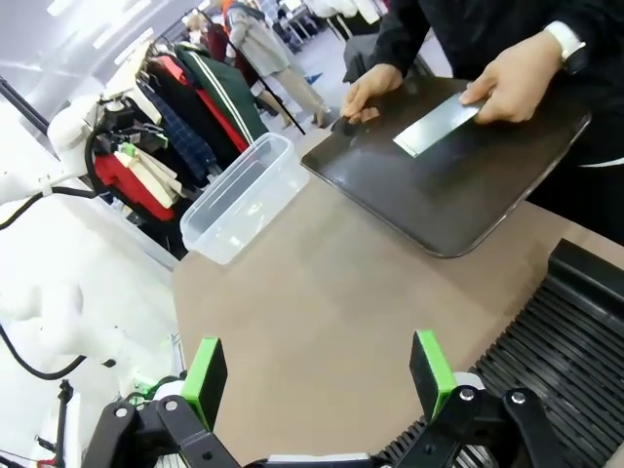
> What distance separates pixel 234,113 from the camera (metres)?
1.697 metres
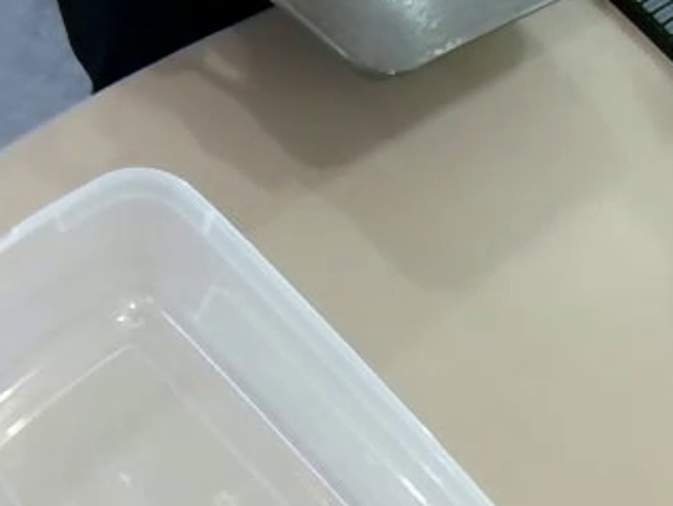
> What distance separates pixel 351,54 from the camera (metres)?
0.480 metres
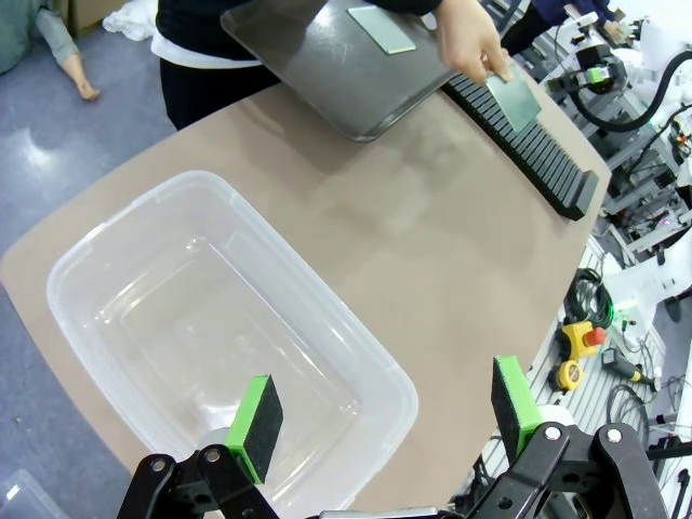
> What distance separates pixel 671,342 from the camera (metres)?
2.300 metres
